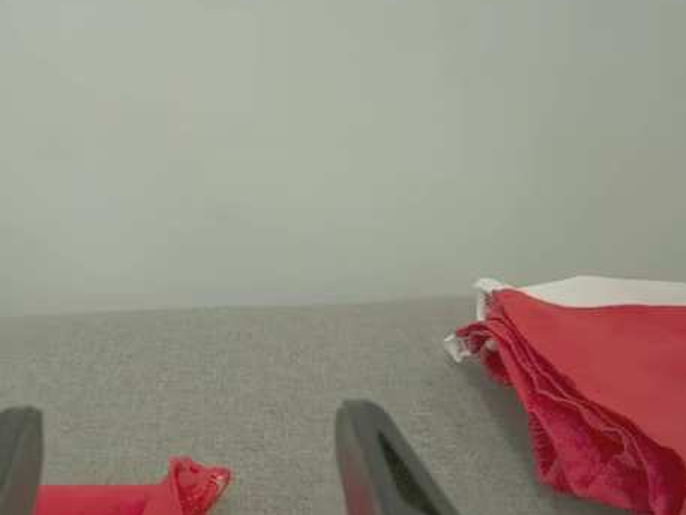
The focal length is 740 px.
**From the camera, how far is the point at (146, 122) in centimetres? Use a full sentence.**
As far as I can tell, the point at (146, 122) is 55.9 cm from the camera.

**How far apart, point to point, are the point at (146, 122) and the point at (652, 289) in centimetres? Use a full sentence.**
A string stretched from the point at (146, 122) to the point at (652, 289) would measure 36.3 cm.

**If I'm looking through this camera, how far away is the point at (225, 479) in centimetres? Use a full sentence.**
The distance from the camera to the point at (225, 479) comes out to 25.9 cm.

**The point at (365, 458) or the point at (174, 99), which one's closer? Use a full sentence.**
In the depth comparison of the point at (174, 99) and the point at (365, 458), the closer one is the point at (365, 458).

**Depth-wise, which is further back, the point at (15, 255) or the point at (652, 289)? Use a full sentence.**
Checking the point at (15, 255) against the point at (652, 289), the farther from the camera turns out to be the point at (15, 255).

